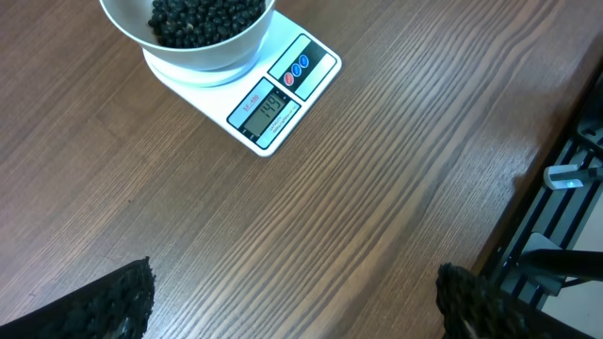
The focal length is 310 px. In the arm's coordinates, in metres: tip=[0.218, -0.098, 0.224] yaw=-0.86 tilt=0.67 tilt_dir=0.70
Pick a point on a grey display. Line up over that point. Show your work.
Grey display: pixel (267, 107)
Spot straight below the gripper: (299, 249)
Offset right in the image ≈ -0.037 m
Offset up in the image ≈ 0.152 m
Image right, in the arm's axes = (cos(yaw), sin(yaw)) = (cos(-0.86), sin(-0.86)) = (0.652, -0.758)
Image up, in the arm's axes = (-sin(yaw), cos(yaw)) = (0.758, 0.652)
Move = offset right × image right + offset up × image up = -0.037 × (0.652, -0.758) + 0.152 × (0.758, 0.652) = (0.091, 0.127) m
New position = tip + move = (0.218, -0.098) + (0.091, 0.127) = (0.309, 0.029) m
Distance to move = √(0.091² + 0.127²) = 0.156 m
Lined up already (within 0.02 m)? 0.156 ≥ 0.02, so no
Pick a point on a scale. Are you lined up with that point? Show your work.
Scale: pixel (316, 80)
Spot straight below the gripper: (299, 249)
Offset right in the image ≈ 0.018 m
Offset up in the image ≈ 0.188 m
Image right, in the arm's axes = (cos(yaw), sin(yaw)) = (cos(-0.86), sin(-0.86)) = (0.652, -0.758)
Image up, in the arm's axes = (-sin(yaw), cos(yaw)) = (0.758, 0.652)
Move = offset right × image right + offset up × image up = 0.018 × (0.652, -0.758) + 0.188 × (0.758, 0.652) = (0.154, 0.109) m
New position = tip + move = (0.218, -0.098) + (0.154, 0.109) = (0.372, 0.011) m
Distance to move = √(0.154² + 0.109²) = 0.189 m
Lined up (within 0.02 m)? 0.189 ≥ 0.02, so no
